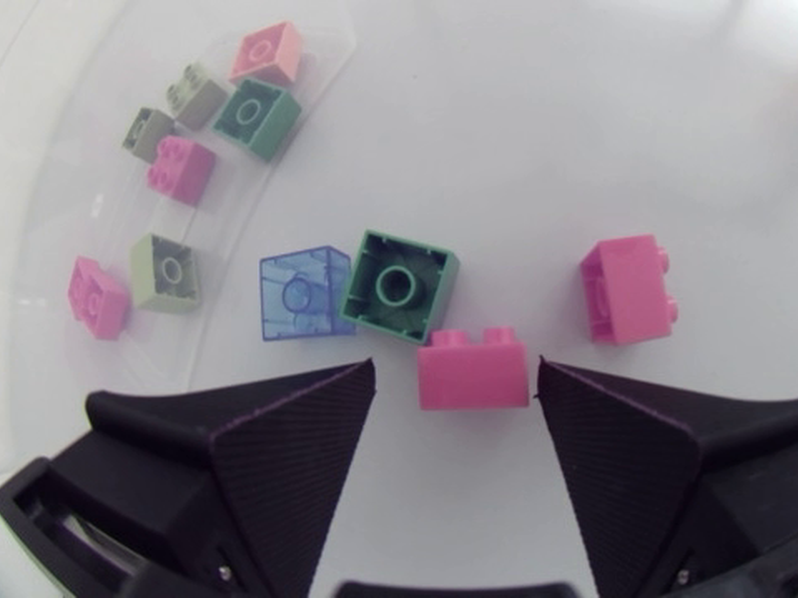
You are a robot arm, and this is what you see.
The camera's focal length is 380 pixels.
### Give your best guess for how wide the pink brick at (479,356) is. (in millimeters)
Around 19 millimeters, I'd say.

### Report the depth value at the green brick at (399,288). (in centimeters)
About 12.9 centimeters from the camera.

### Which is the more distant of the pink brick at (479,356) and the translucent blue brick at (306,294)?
The translucent blue brick is more distant.

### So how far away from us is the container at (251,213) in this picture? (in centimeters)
16.0 centimeters.

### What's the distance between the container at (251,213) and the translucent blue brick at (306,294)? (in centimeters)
They're about 6.6 centimeters apart.

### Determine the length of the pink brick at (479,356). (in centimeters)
Looks like 3.1 centimeters.

